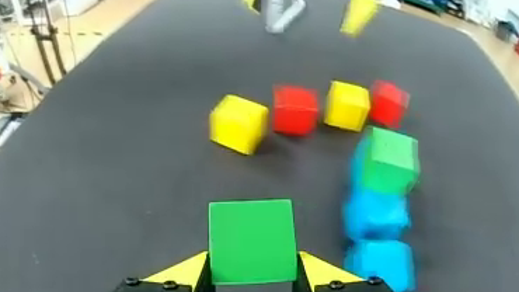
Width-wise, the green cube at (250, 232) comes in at 29 millimetres.
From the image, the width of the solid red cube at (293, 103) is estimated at 36 millimetres.
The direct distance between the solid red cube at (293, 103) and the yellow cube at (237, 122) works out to 53 millimetres.
